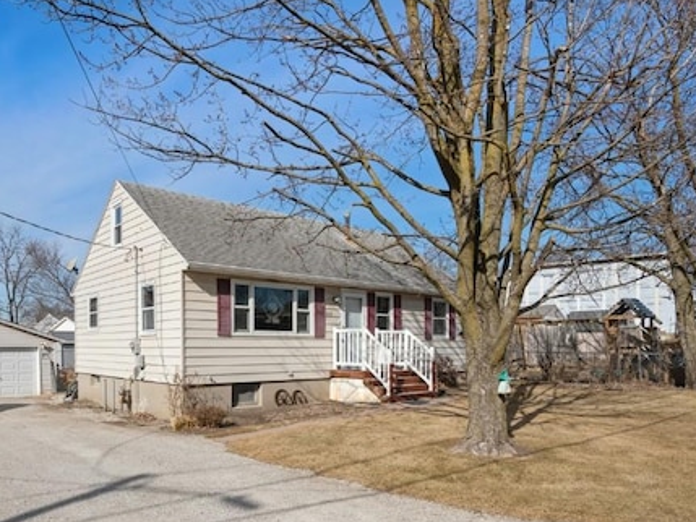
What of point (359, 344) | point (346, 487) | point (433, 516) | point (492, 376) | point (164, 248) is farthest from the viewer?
point (359, 344)

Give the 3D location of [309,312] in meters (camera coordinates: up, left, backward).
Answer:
(-1.32, 1.03, -15.22)

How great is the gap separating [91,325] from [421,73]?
13259 mm

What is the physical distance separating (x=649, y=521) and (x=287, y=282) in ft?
33.8

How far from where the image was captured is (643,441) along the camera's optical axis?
30.7 ft

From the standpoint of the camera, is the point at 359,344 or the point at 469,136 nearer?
the point at 469,136

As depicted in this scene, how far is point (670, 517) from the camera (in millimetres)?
5594

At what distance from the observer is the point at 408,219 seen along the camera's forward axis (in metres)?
8.36

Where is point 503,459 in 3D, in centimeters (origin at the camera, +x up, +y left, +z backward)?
(-258, -199, -784)

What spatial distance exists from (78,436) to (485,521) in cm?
792

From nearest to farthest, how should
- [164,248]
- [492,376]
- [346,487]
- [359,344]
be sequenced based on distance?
[346,487] → [492,376] → [164,248] → [359,344]

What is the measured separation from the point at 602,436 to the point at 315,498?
556 centimetres

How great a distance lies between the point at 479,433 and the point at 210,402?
658 centimetres

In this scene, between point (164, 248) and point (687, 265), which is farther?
point (687, 265)

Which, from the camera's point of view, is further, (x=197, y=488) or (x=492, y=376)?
(x=492, y=376)

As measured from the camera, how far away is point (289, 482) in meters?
6.83

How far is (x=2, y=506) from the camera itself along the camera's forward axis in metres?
5.57

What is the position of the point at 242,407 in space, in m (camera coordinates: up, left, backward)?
(-3.44, 2.48, -13.59)

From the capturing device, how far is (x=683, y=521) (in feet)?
18.1

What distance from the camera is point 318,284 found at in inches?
601

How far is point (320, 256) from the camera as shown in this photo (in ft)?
55.2

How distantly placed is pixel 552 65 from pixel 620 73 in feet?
3.46

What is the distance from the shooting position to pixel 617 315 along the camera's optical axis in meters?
24.9
